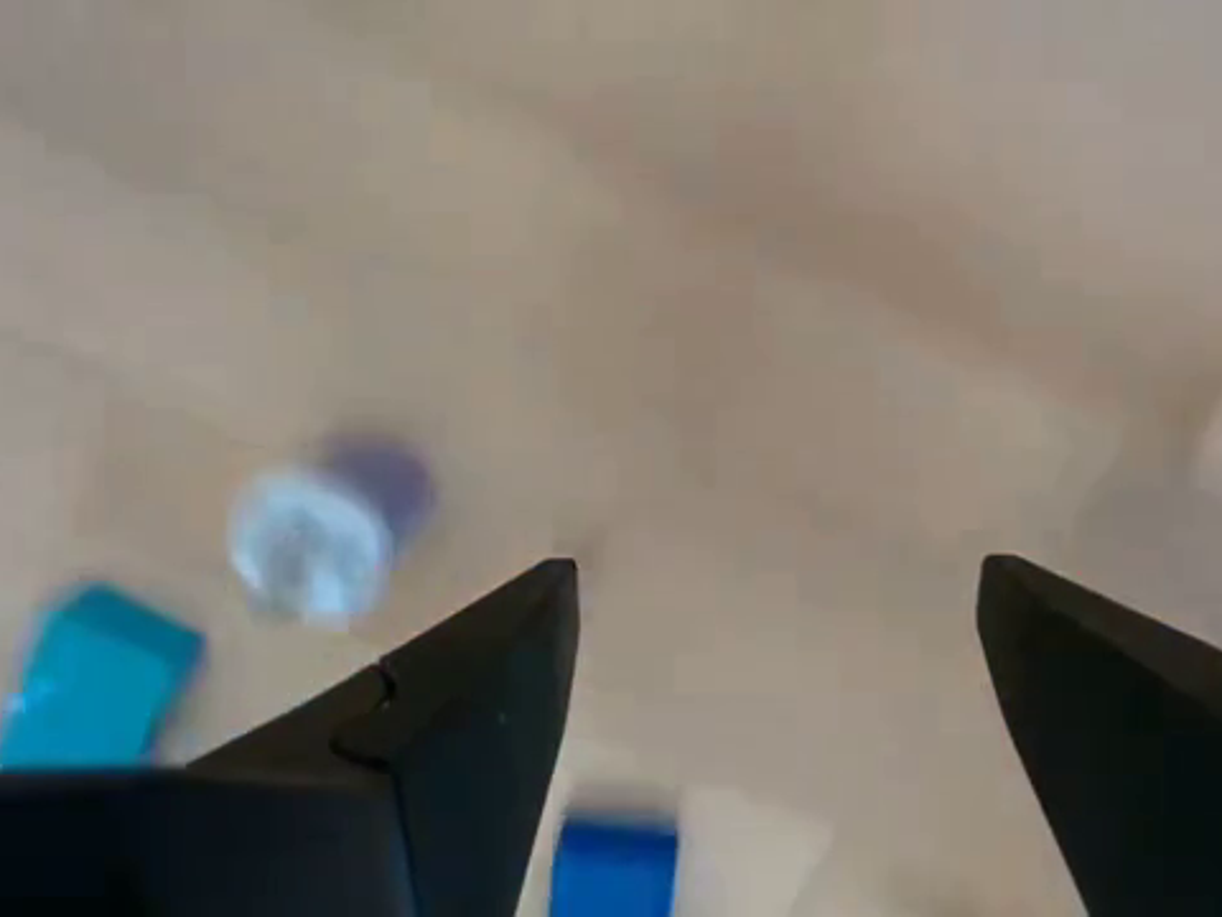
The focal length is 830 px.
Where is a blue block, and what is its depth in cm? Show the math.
Location: (113, 661)
Edge pixels: (29, 664), (157, 728)
Apparent span = sqrt((157 - 29)^2 + (728 - 664)^2) = 143 px
Actual span: about 3.6 cm
Depth = focal length * actual span / apparent span = 830 * 3.6 / 143 = 20.9 cm
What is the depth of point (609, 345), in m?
0.20
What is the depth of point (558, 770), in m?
0.24
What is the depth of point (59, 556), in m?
0.22
